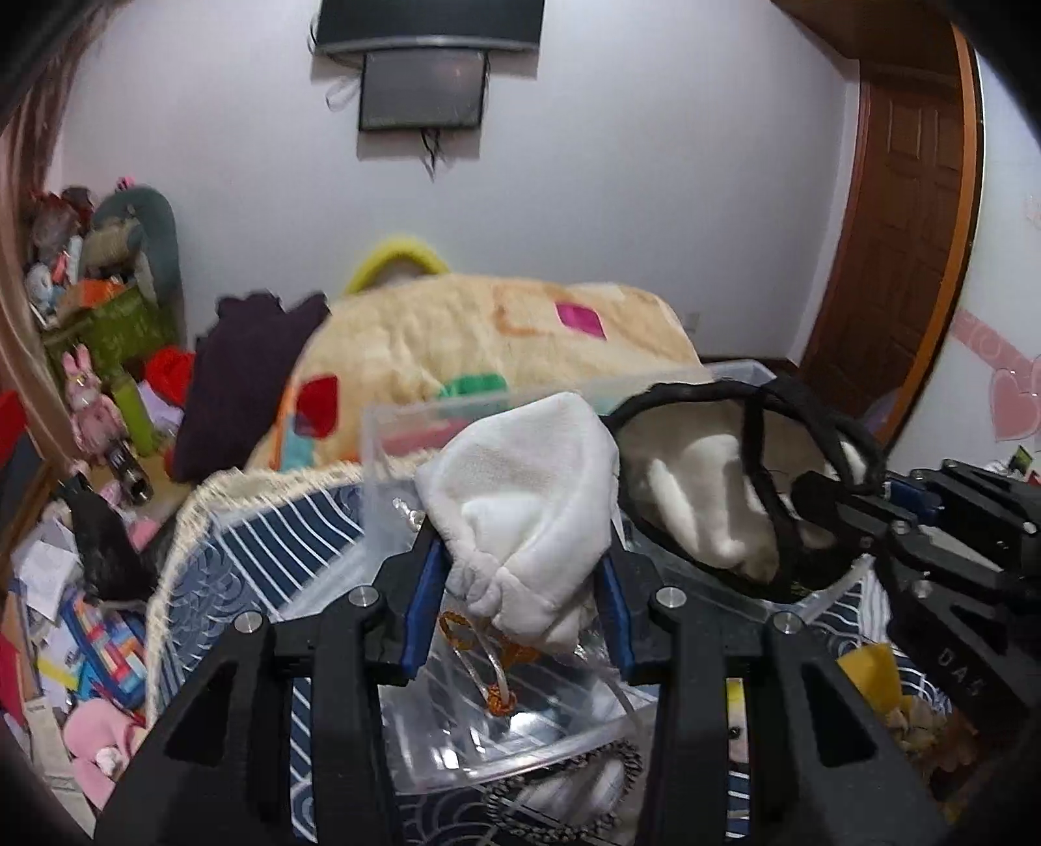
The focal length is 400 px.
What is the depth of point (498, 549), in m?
0.09
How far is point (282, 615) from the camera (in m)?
0.16
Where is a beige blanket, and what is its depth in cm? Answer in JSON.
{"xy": [482, 332], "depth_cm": 59.4}
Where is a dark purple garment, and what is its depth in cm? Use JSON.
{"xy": [241, 384], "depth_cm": 48.0}
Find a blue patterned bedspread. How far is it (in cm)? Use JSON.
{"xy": [261, 554], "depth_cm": 18.6}
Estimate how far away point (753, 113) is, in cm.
111.5
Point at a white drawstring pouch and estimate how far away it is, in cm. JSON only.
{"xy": [527, 502], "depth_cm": 9.5}
